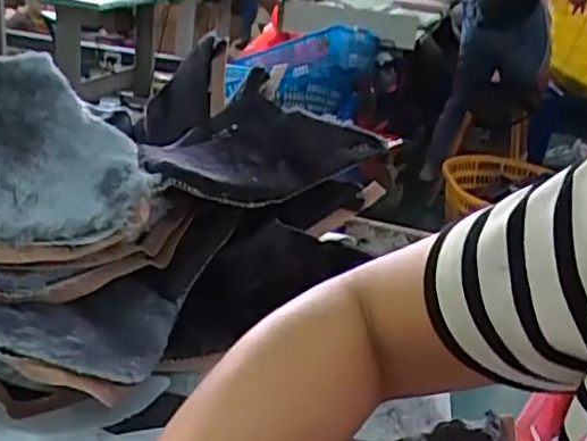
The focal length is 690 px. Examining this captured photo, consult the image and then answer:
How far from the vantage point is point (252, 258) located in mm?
599

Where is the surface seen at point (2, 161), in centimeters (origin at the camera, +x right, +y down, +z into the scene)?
(-20.8, -4.2, 48.2)

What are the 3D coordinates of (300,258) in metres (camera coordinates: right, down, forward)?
(0.006, 0.033, 0.600)

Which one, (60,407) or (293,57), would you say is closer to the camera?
(60,407)

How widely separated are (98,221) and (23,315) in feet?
0.26

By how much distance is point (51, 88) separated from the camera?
1.679 feet

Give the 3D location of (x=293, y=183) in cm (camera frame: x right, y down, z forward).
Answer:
(0.0, -3.4, 63.6)

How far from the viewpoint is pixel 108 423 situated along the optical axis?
0.47 meters

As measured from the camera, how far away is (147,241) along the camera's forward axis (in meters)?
0.54

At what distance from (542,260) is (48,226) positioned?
1.034ft

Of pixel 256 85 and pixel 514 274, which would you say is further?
pixel 256 85

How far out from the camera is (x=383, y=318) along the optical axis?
1.121ft

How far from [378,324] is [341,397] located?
40 mm

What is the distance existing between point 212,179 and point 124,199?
0.10m

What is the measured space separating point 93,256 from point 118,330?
0.195 ft

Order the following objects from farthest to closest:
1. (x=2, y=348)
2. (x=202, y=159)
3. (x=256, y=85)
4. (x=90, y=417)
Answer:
(x=256, y=85), (x=202, y=159), (x=90, y=417), (x=2, y=348)

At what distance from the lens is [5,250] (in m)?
0.44

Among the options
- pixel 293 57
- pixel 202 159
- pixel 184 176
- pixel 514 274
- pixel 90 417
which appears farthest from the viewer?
pixel 293 57

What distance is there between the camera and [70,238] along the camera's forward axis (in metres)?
0.46

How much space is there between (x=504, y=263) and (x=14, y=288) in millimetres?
323

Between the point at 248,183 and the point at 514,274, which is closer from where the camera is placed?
the point at 514,274

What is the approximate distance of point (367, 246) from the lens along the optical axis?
74.5cm

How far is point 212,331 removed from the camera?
0.55 m
